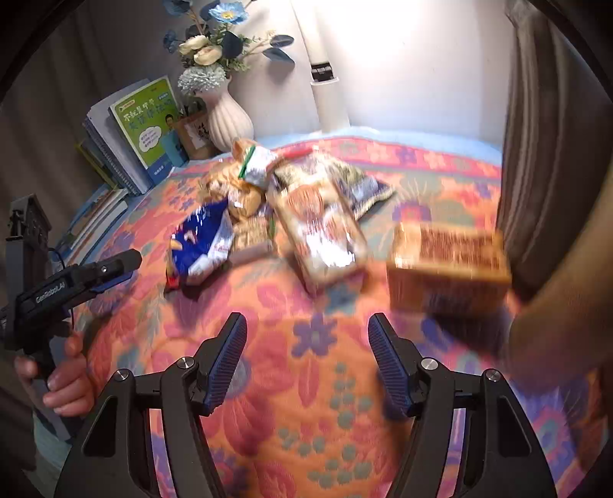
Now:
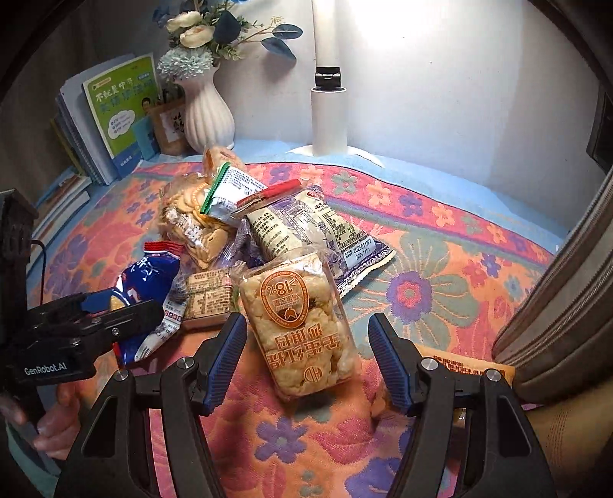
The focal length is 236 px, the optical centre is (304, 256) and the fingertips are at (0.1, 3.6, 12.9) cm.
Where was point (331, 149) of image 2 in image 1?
[336, 128]
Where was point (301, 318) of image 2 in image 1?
[320, 215]
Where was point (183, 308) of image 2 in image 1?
[229, 243]
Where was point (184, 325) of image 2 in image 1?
[230, 260]
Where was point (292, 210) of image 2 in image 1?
[308, 163]
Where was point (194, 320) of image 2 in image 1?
[239, 253]
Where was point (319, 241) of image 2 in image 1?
[330, 179]
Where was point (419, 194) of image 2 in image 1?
[412, 148]
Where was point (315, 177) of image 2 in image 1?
[324, 147]
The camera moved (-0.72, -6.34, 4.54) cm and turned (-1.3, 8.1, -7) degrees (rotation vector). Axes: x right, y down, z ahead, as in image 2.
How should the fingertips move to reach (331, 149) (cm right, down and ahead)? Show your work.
Match in image 1: (336, 128)
Lens distortion: too large to triangulate
Depth ≈ 29.4 cm
Right of the camera ≈ 3.6 cm
Down from the camera ≈ -14.4 cm
Offset = (right, down, depth) - fingertips = (3.6, -14.4, 29.4) - (0.1, 3.6, 12.9) = (3.5, -18.0, 16.5) cm
Would closing now pinch that exact spot? no
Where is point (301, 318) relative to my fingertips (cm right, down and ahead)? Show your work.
Match in image 1: (320, 215)
Lens distortion: small
Corrected for the turn = (320, 215) rotated by (1.3, -8.1, 7) degrees = (292, 210)
Parallax in y = 210 - 318 = -108 px
Pixels from centre = 210 - 256 = -46 px
Depth = (focal length · move down - pixels from centre · move ahead) / parallax = (236 · (-6.34) - (-46) · 4.54) / (-108) = (-1496.24 - (-208.84)) / (-108) = -1287.4 / (-108) = 11.9 cm
Right of the camera = (x - centre x) · depth / focal length = (301 - 304) · 11.9 / 236 = -0.2 cm
Down from the camera = (y - centre y) · depth / focal length = (318 - 256) · 11.9 / 236 = 3.1 cm
Offset = (right, down, depth) - fingertips = (-0.2, 3.1, 11.9) - (0.1, 3.6, 12.9) = (-0.3, -0.5, -1.0) cm
Would closing now pinch that exact spot? yes
